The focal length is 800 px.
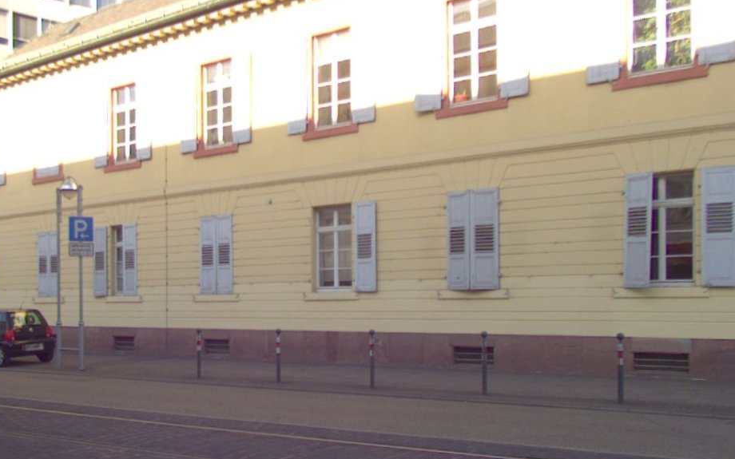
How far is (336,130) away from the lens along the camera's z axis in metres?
19.0

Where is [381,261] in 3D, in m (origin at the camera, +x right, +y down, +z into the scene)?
(0.28, 0.71, 18.23)

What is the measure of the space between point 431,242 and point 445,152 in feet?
6.16

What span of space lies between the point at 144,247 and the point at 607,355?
41.0 feet

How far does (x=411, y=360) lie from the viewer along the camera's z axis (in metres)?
17.7

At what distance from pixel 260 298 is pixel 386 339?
3619 mm

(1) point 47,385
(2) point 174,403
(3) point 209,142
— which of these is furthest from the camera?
(3) point 209,142

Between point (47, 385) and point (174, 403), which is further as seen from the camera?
point (47, 385)

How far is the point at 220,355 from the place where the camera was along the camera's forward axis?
20508 mm

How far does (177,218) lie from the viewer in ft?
70.2

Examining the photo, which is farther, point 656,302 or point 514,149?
point 514,149

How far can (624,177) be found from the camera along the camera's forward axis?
15920 millimetres

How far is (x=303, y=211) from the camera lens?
19329 millimetres

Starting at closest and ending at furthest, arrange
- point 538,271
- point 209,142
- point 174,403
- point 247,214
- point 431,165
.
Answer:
point 174,403, point 538,271, point 431,165, point 247,214, point 209,142

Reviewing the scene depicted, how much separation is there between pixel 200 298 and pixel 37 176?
26.3 feet

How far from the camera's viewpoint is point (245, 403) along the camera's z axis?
12.3 m

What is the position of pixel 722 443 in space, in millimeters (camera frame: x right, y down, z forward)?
(3596, 2167, 8849)

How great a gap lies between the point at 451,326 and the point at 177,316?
7.89m

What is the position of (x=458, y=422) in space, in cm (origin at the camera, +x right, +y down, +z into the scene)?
(112, 236, 1017)

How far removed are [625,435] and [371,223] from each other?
9.80 metres

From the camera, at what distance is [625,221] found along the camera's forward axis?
1585 centimetres

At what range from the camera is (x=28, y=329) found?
63.2ft

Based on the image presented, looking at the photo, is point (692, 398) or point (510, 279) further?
point (510, 279)
